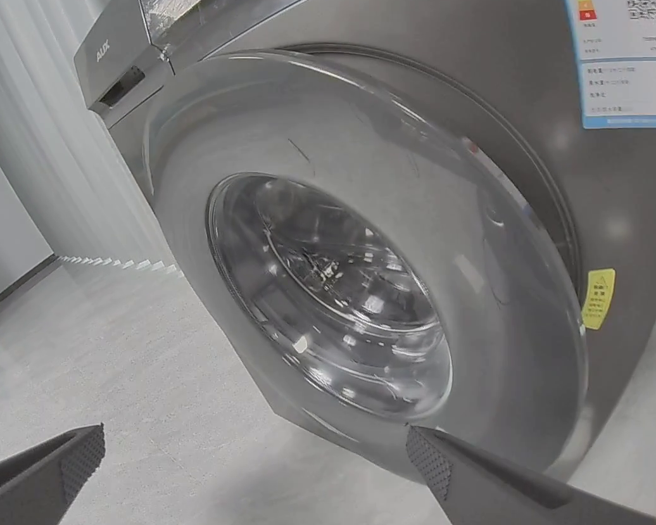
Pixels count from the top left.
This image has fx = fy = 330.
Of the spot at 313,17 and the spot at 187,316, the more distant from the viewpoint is the spot at 187,316.
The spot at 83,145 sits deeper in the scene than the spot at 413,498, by 82.2 centimetres.
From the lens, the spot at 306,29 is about 19.9 centimetres away.
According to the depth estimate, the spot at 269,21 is 20.2 centimetres from the camera.
